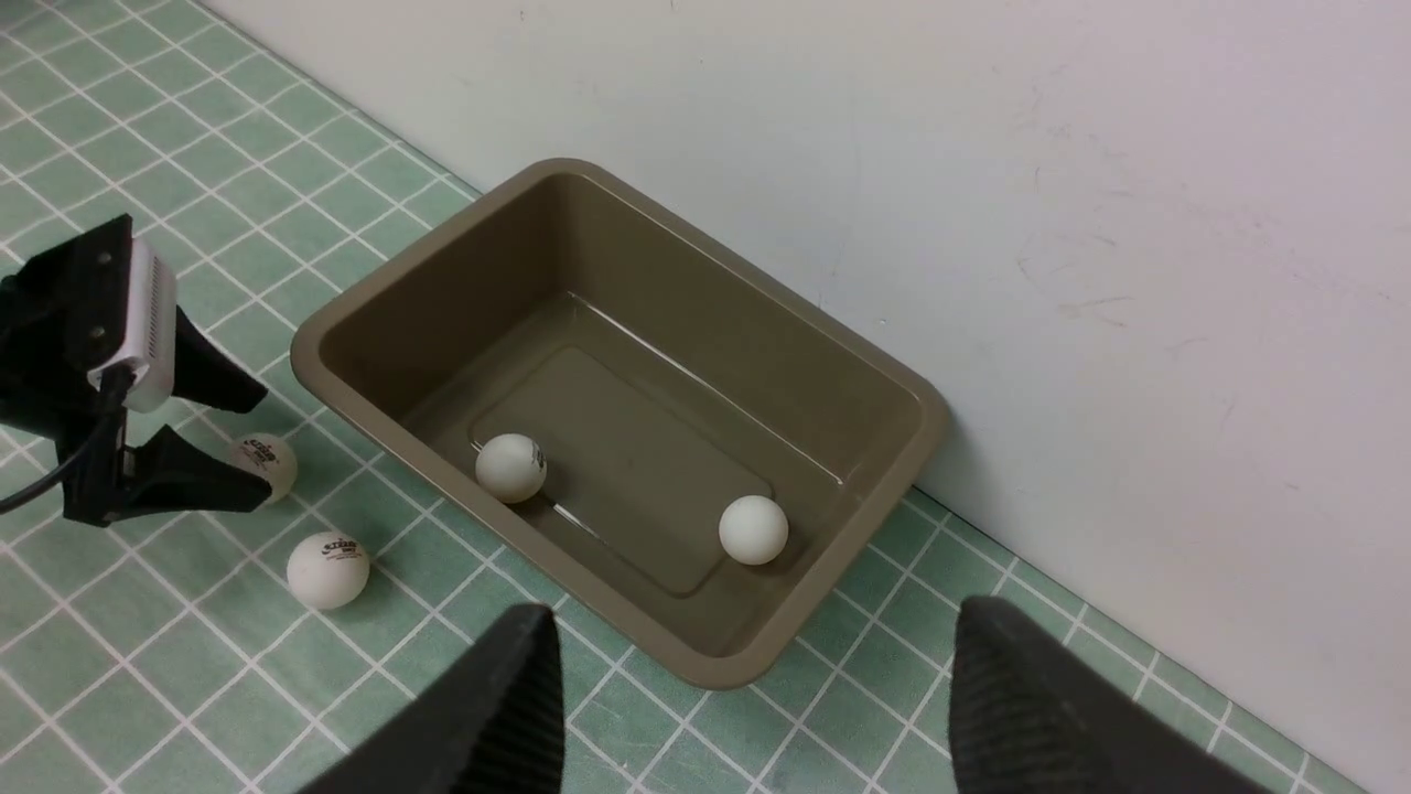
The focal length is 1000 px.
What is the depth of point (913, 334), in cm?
55.9
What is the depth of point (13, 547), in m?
0.530
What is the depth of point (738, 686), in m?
0.458
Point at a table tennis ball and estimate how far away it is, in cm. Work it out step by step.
Location: (752, 519)
Opposite edges: (753, 495), (753, 565)
Span in pixels = 565 - 495 = 70 px
Physical span ≈ 3.9 cm
Depth = focal length * physical span / span in pixels = 1000 * 3.9 / 70 = 55.7 cm
